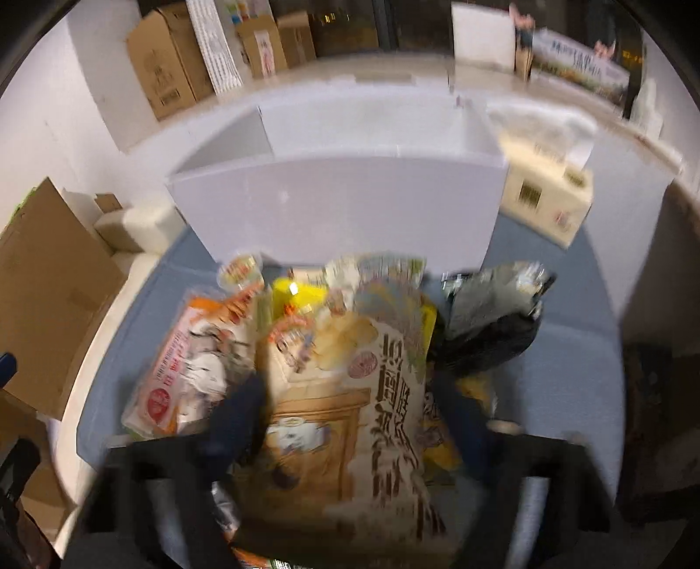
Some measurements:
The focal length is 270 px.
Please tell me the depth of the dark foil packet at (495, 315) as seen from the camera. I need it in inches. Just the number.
5.7
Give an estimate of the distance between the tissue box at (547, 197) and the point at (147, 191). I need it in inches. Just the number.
39.3
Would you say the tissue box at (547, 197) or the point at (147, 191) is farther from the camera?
point at (147, 191)
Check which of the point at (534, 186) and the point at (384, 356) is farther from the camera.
point at (534, 186)
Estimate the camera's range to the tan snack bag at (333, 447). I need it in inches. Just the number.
2.9
